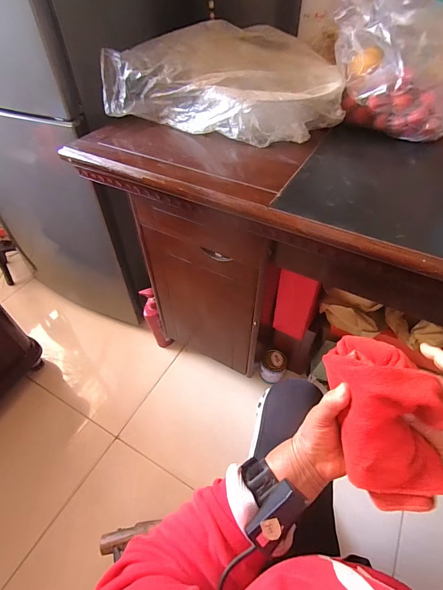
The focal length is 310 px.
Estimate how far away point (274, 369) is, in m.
1.007
